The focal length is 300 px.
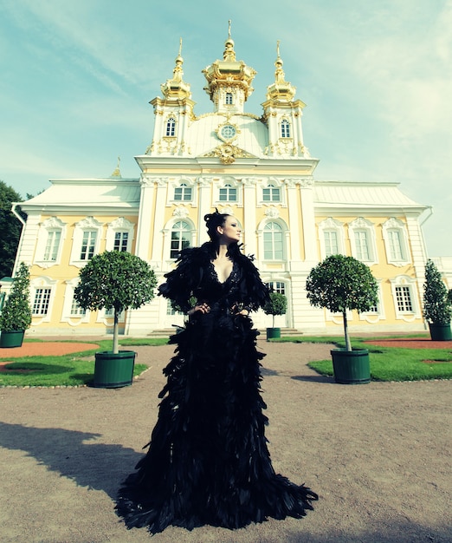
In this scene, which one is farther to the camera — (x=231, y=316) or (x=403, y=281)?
(x=403, y=281)

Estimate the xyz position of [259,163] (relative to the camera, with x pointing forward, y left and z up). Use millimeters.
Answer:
(23000, -2592, 8383)

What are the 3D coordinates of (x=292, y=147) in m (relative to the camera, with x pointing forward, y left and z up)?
(24.39, -5.46, 10.25)

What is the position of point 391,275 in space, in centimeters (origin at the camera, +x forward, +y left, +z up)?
(2244, -1258, -30)

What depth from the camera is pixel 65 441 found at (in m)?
3.61

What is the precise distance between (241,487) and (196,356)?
953 millimetres

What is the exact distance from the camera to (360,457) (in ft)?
10.1

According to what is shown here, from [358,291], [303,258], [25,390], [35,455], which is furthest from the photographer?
[303,258]

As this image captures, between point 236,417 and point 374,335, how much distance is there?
60.5ft

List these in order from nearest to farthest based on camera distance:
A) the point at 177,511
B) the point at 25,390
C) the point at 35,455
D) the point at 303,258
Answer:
1. the point at 177,511
2. the point at 35,455
3. the point at 25,390
4. the point at 303,258

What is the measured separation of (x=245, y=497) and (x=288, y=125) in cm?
2750

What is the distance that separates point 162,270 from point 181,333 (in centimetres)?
1890

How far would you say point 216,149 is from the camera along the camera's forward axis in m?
22.9

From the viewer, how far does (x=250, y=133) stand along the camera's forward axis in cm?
2581

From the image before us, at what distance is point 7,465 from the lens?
2922 millimetres

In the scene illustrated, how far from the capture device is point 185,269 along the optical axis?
2.57 meters

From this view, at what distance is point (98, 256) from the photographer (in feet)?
25.1

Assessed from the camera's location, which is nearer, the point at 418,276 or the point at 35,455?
the point at 35,455

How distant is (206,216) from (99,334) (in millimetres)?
20224

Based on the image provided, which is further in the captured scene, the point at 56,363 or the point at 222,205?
the point at 222,205

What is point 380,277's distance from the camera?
2250 cm

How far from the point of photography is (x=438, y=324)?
14211mm

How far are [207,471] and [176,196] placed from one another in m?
22.1
